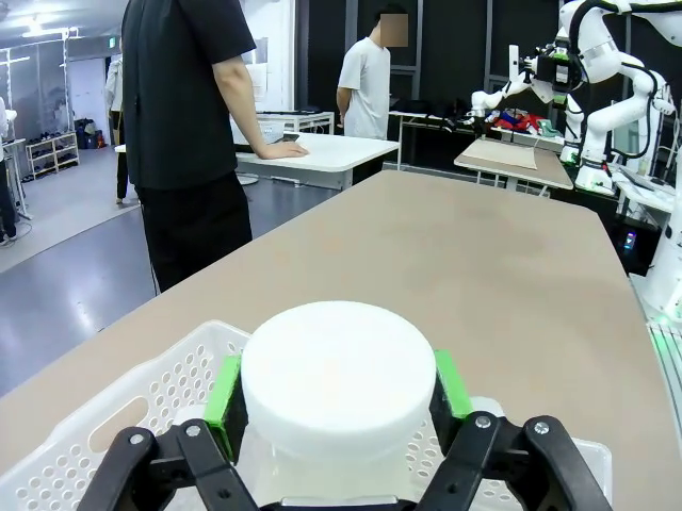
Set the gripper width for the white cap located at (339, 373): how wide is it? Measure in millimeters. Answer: 55
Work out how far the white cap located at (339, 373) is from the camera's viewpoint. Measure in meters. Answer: 0.108
